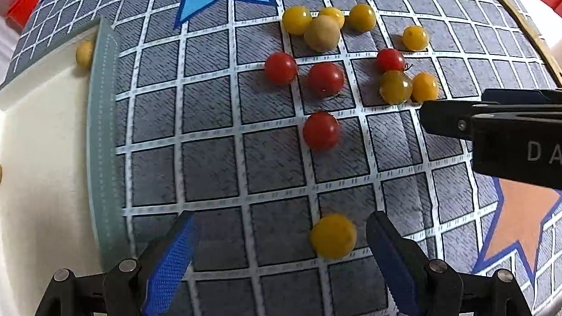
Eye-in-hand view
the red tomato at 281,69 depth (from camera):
6 inches
